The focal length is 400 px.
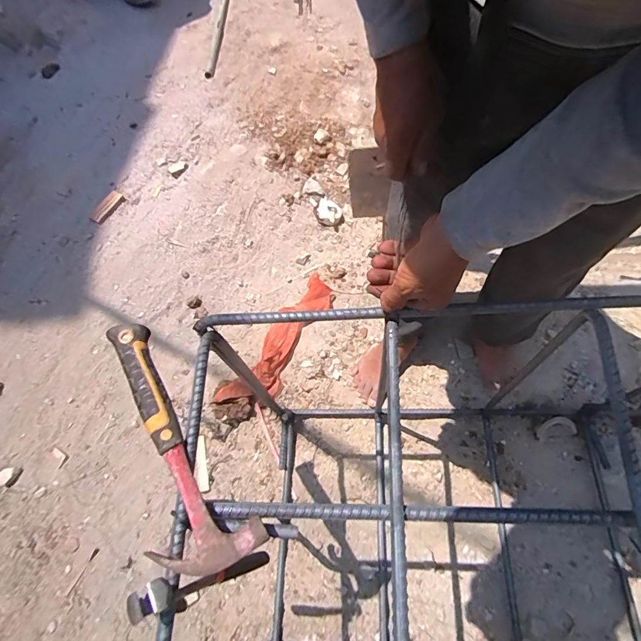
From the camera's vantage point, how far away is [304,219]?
1.138 metres

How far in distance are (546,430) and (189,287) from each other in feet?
2.926

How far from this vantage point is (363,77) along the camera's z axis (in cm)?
135.7

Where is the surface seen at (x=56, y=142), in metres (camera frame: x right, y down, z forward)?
(-0.883, -0.595, 1.334)

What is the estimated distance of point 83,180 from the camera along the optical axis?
4.079 ft

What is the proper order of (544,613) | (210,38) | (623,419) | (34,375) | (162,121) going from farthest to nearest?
(210,38), (162,121), (34,375), (623,419), (544,613)

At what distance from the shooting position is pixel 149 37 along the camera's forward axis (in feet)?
5.441

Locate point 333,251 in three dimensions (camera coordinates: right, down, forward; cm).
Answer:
(3.6, -19.0, 109.1)

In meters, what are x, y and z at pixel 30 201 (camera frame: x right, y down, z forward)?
(-0.884, -0.364, 1.216)

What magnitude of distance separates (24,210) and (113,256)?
0.341 meters

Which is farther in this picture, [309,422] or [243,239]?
[243,239]

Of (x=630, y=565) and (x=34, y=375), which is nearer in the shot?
(x=630, y=565)

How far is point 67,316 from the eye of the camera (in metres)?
1.026

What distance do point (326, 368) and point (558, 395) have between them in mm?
508

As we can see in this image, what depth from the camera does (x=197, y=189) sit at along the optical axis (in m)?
1.207

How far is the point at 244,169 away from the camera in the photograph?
4.017ft

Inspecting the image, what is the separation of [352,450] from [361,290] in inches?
15.54

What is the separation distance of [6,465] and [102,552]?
0.303m

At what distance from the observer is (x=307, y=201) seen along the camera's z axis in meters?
1.158

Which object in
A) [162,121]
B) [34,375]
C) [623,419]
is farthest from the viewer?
[162,121]

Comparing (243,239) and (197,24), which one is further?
(197,24)

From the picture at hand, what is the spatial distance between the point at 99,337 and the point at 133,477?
1.173ft

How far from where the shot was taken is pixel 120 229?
1147mm
